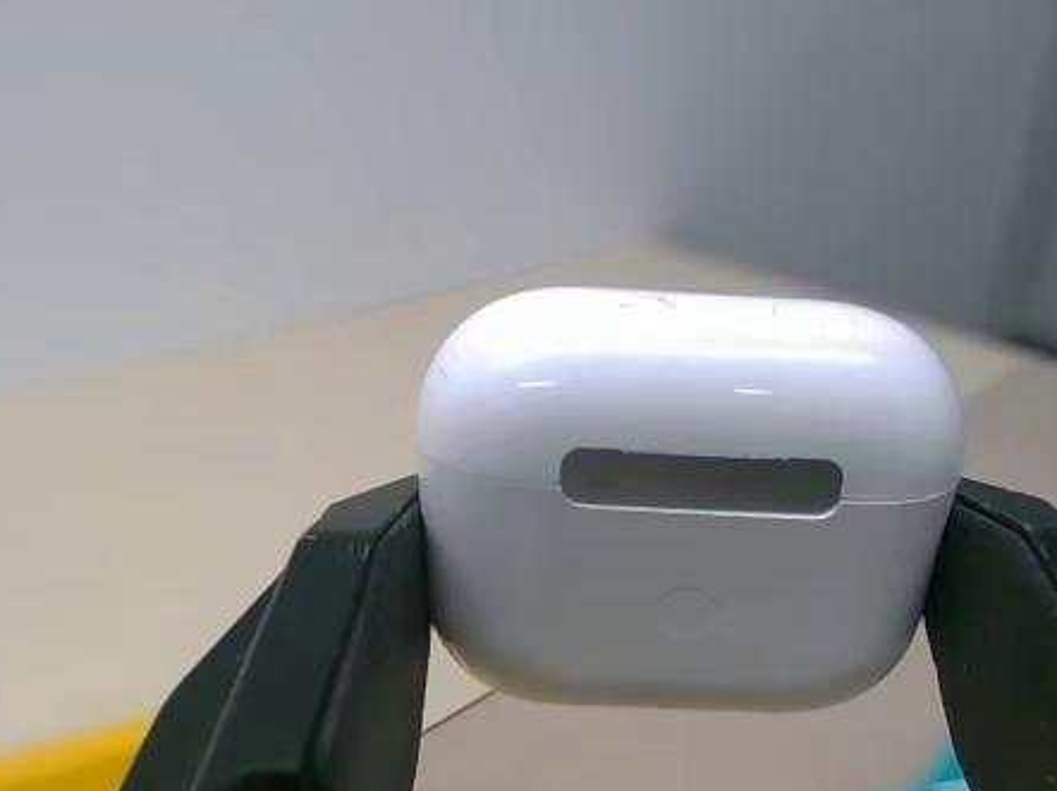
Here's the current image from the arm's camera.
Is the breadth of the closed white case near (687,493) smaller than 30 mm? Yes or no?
no

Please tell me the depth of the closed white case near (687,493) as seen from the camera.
~8.3 cm

